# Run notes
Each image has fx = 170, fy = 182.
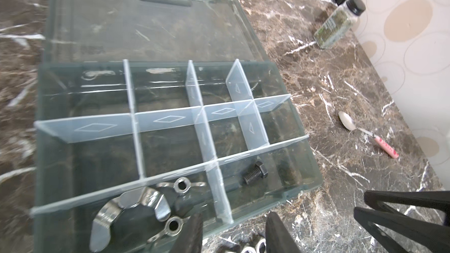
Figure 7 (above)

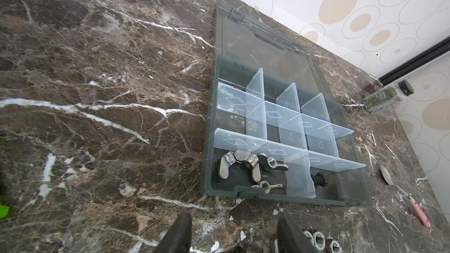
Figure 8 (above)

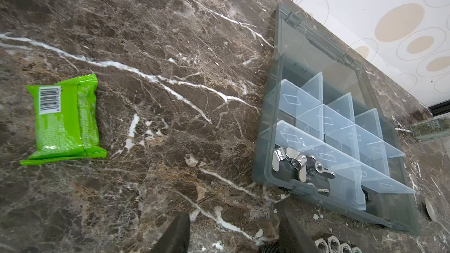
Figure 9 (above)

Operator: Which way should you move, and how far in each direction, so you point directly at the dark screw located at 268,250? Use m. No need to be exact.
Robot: right 0.04, then down 0.12
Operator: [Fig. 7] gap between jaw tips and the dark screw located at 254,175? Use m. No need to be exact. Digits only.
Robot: 0.15
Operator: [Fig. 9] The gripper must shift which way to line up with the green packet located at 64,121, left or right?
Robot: left
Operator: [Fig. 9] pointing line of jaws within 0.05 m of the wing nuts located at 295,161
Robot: no
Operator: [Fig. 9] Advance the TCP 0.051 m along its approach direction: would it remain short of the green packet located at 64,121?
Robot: yes
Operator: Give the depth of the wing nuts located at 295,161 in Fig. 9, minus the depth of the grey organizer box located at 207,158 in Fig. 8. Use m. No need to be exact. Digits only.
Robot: 0.06
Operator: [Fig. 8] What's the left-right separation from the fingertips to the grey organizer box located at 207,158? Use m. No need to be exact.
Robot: left 0.03
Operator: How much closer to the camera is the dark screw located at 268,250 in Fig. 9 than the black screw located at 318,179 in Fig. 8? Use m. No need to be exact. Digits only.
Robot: 0.10
